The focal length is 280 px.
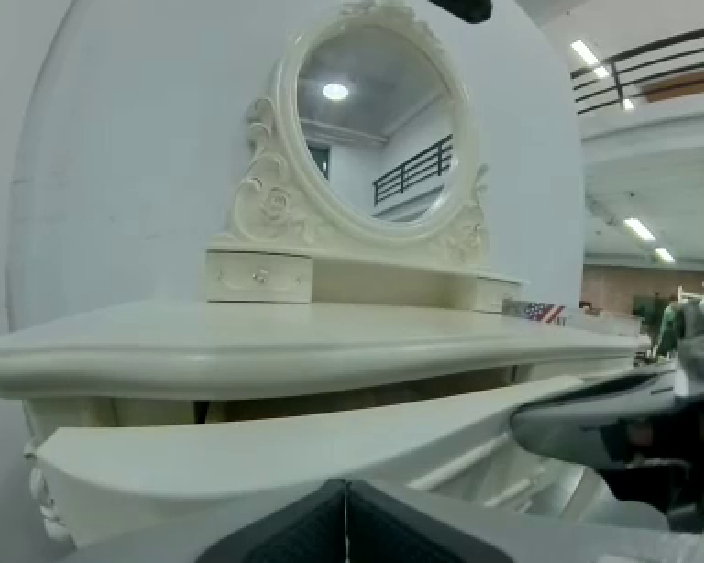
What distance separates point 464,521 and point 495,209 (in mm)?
908

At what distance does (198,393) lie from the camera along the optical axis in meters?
0.13

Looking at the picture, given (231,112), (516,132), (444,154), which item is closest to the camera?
(231,112)

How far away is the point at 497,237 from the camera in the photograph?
815mm

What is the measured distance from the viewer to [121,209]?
0.46 meters

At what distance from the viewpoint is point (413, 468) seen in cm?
11.0

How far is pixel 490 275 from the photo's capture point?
1.997 feet

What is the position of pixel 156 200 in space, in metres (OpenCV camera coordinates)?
(-0.379, -0.176, 0.489)

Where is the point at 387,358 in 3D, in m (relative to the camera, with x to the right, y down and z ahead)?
(0.023, 0.048, 0.167)

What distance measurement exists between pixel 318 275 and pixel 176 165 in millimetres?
369

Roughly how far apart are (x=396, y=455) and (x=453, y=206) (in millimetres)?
718

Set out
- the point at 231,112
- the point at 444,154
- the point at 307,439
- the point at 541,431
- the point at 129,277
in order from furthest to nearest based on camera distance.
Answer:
the point at 444,154 → the point at 231,112 → the point at 129,277 → the point at 541,431 → the point at 307,439

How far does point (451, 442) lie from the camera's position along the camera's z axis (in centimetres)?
12.4

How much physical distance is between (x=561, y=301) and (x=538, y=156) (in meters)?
0.57

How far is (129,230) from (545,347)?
70.1 centimetres

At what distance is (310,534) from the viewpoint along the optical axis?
6.2 cm

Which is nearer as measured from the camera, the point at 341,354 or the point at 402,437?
the point at 402,437

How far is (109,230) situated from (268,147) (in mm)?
355

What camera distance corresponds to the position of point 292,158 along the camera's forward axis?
555 millimetres

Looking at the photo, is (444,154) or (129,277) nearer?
(129,277)

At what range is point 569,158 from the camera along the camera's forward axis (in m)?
1.02

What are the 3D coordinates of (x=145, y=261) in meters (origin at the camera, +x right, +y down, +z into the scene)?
(-0.402, -0.057, 0.479)

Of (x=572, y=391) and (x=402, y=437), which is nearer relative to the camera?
(x=402, y=437)
